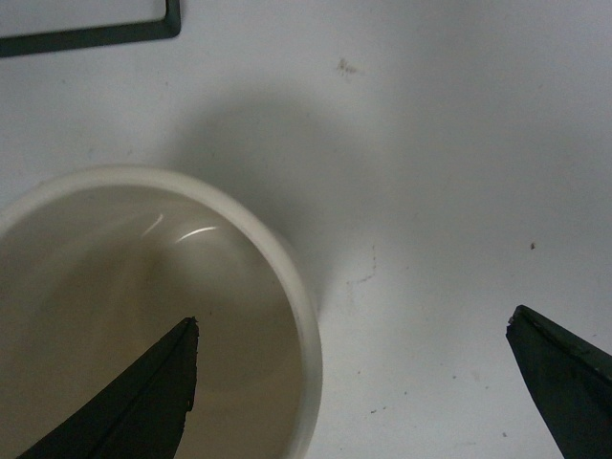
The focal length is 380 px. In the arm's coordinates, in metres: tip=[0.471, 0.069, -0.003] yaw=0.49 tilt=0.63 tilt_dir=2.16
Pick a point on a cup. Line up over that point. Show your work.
Cup: at (105, 289)
Where the gripper would land: (333, 301)
Gap right in the image ≈ -0.091 m
Gap up in the image ≈ 0.003 m
Image right, in the arm's axes = (cos(yaw), sin(yaw)) = (cos(0.49), sin(0.49)) = (0.882, 0.471)
Image up, in the arm's axes = (-sin(yaw), cos(yaw)) = (-0.471, 0.882)
Move = gap right × image right + gap up × image up = -0.091 × (0.882, 0.471) + 0.003 × (-0.471, 0.882) = (-0.082, -0.040) m
New position = tip + move = (0.471, 0.069) + (-0.082, -0.040) = (0.389, 0.029) m
Distance to move = √((-0.082)² + (-0.040)²) = 0.091 m
Lined up before the move (within 0.02 m)? 0.091 ≥ 0.02, so no
